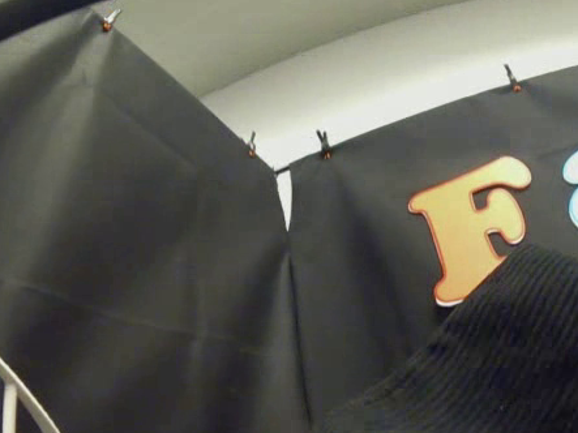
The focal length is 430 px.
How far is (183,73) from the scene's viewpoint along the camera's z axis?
2147mm

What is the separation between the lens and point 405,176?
3.245ft

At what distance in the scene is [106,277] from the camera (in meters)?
0.582

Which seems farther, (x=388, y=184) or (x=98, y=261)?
(x=388, y=184)

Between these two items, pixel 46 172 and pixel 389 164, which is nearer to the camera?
pixel 46 172

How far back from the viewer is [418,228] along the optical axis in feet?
2.849

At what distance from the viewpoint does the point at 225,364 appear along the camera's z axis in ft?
2.196

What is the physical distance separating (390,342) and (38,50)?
3.200 feet

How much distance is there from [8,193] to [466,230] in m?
0.823

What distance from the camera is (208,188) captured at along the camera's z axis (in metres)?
0.947

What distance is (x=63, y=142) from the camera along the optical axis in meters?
0.643

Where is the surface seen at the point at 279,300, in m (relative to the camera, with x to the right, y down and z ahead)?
(-0.023, 0.212, 0.913)

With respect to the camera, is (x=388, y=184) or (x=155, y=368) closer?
(x=155, y=368)

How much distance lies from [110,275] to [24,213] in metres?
0.172

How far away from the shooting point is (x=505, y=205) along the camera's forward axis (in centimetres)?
77.1

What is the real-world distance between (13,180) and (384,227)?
2.472 feet

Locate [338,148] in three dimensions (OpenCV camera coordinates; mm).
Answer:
(143, -233, 1221)
